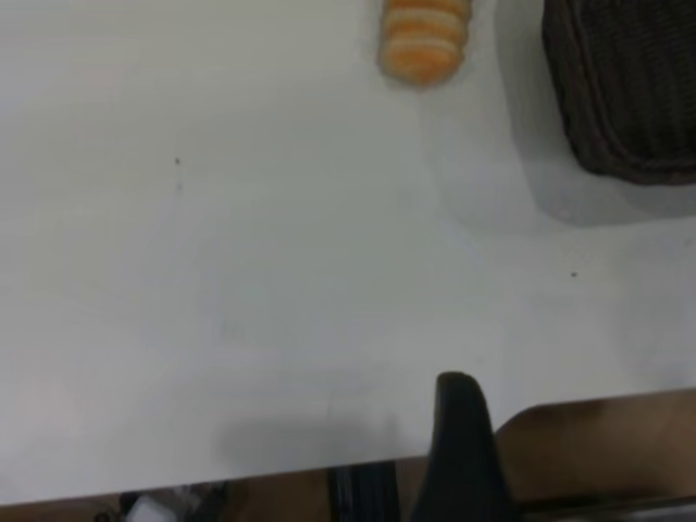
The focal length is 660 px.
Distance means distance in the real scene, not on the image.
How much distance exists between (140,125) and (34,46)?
0.347ft

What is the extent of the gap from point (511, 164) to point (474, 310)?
0.11 m

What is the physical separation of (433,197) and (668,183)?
157 mm

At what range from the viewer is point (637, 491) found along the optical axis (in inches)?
47.68

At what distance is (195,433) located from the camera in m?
0.46

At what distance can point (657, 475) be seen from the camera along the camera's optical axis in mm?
1216

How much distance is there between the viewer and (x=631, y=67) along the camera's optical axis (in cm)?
50.8

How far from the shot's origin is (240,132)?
50.1 centimetres

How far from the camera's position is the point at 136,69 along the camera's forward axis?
51.0 cm

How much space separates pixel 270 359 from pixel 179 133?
0.18 meters

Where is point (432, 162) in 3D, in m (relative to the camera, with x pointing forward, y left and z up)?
(0.498, -0.057, 0.080)

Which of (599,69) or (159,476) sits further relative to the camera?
(599,69)

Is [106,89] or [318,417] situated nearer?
[318,417]

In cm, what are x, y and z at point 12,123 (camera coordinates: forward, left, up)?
(50.0, 25.5, 10.9)

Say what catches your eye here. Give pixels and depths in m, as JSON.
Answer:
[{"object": "bread", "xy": [423, 38], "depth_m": 0.472}]

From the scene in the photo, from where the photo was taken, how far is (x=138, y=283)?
47.8 cm

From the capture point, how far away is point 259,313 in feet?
1.56

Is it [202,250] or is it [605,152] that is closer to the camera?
[605,152]
